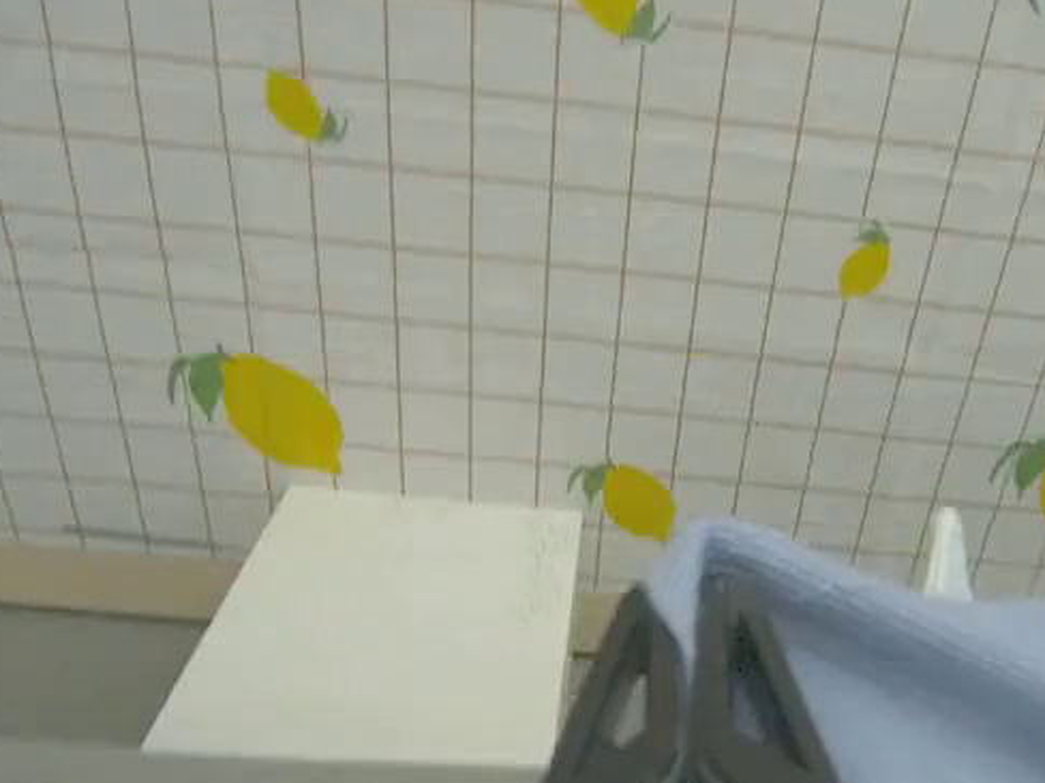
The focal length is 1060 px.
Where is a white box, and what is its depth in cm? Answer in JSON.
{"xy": [375, 630], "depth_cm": 62.6}
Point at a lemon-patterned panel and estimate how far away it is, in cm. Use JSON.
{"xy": [568, 127], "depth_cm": 59.4}
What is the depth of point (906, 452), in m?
0.709
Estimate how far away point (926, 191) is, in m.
0.612
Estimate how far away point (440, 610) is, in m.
0.644
